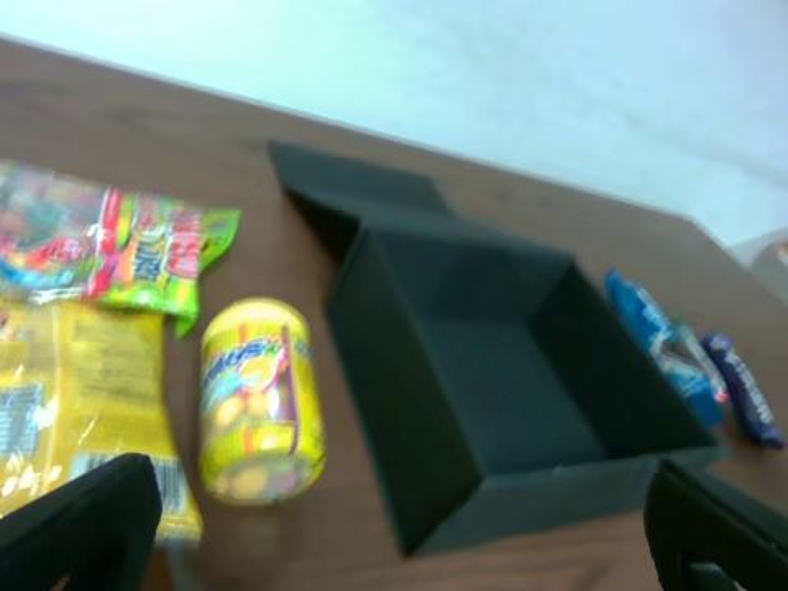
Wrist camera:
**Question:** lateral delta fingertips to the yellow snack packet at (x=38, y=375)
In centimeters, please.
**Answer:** 14.0 cm to the left to line up with the yellow snack packet at (x=38, y=375).

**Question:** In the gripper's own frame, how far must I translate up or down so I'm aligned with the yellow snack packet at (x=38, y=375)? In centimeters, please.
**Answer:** The gripper's vertical error to the yellow snack packet at (x=38, y=375), expressed in its own frame, is 4.6 cm down.

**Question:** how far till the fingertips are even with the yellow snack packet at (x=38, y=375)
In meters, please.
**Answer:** Approx. 0.100 m.

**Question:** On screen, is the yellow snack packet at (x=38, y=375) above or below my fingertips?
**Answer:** The yellow snack packet at (x=38, y=375) appears above the fingertips in the camera image.

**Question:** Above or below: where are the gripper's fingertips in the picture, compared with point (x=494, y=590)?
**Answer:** In the picture, the gripper's fingertips are above point (x=494, y=590).

